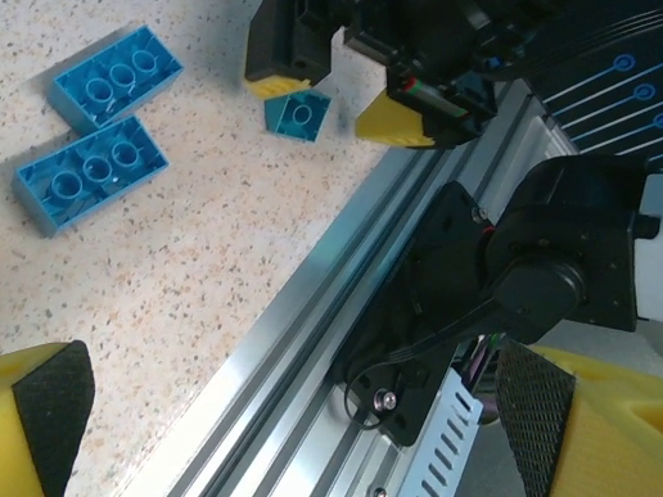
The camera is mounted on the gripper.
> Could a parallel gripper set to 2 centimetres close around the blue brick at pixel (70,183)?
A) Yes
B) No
B) No
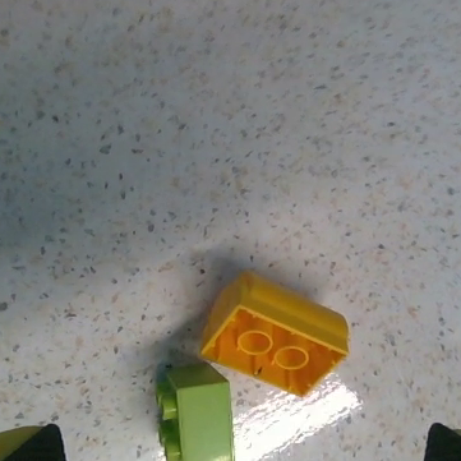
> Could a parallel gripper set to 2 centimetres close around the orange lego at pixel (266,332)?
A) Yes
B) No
B) No
